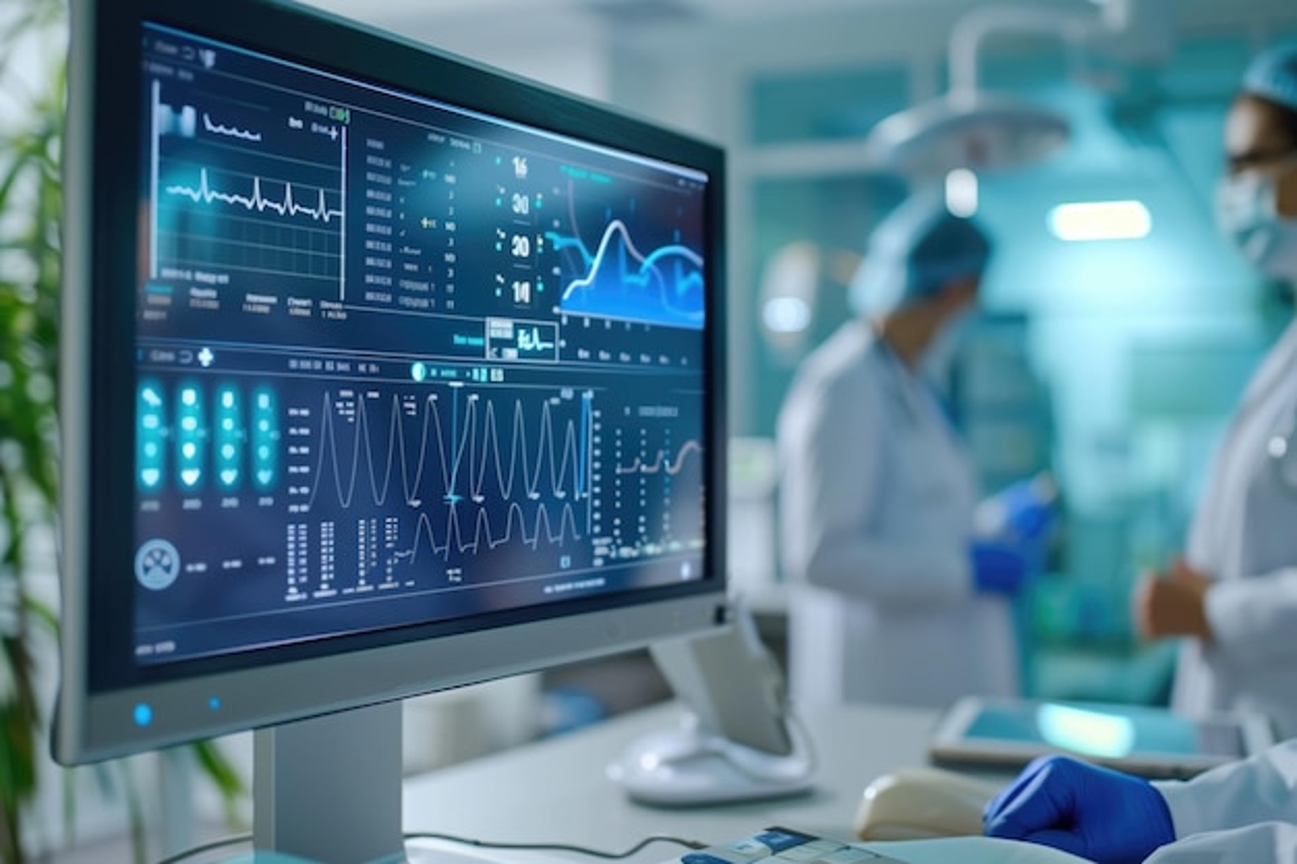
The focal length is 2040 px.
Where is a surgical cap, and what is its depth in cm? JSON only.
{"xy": [916, 255], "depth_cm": 366.1}
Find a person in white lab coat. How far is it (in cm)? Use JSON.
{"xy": [894, 490], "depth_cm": 355.7}
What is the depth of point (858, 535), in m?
3.46
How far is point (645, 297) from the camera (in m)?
2.16
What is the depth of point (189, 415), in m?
1.79
